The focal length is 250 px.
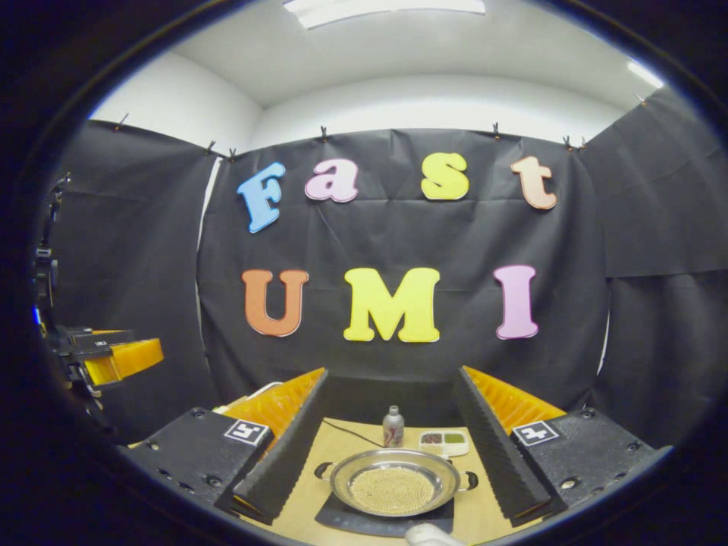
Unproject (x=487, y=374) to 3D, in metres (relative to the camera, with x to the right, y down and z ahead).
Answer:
(0.438, 0.417, 0.733)

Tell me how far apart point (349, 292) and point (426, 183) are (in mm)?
594

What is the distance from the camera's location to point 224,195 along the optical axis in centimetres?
116.9

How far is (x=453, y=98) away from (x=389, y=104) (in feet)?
1.443

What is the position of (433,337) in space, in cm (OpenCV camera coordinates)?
(24.0, 25.9, 81.0)

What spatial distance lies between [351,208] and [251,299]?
620mm

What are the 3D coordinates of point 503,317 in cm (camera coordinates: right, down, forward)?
(48.7, 17.7, 74.8)

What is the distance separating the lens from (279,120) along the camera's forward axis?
1.557m

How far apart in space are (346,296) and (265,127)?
182.6 centimetres

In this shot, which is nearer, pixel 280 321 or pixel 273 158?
pixel 280 321

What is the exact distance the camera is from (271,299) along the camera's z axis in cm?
97.9

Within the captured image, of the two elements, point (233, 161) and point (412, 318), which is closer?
point (412, 318)

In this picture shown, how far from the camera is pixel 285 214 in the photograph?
1.050 metres

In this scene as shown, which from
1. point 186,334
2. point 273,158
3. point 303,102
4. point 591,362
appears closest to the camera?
point 591,362

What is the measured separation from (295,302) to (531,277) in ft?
2.996

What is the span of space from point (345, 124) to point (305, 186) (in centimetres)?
57.6

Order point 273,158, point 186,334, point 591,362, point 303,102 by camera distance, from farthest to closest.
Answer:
1. point 303,102
2. point 273,158
3. point 186,334
4. point 591,362

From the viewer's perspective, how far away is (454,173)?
0.917 metres

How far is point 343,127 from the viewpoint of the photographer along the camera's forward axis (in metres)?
1.193

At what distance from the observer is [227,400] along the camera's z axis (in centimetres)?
97.2

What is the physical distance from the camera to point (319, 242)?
98.5 cm

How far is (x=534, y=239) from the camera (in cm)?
76.7
